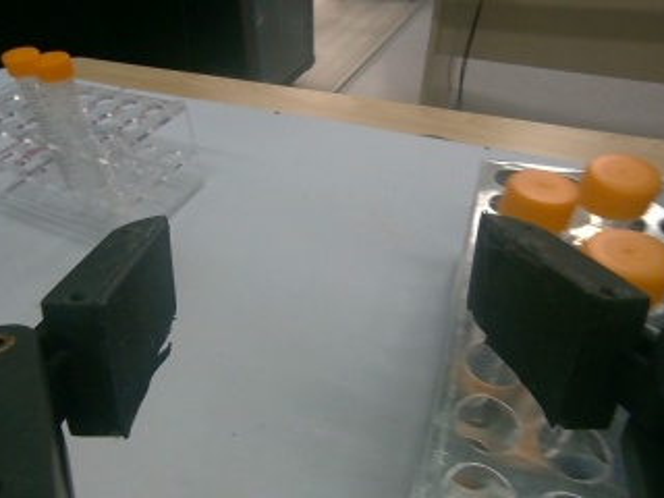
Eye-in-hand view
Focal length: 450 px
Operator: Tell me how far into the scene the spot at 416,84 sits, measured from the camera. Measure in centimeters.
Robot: 212.7 cm
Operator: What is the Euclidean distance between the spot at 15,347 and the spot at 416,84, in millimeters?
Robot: 2249 mm
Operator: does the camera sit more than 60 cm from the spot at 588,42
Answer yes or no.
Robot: yes
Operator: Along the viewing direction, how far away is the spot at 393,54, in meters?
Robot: 2.395 m
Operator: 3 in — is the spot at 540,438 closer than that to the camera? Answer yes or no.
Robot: no
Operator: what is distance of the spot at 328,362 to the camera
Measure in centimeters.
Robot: 24.3 cm
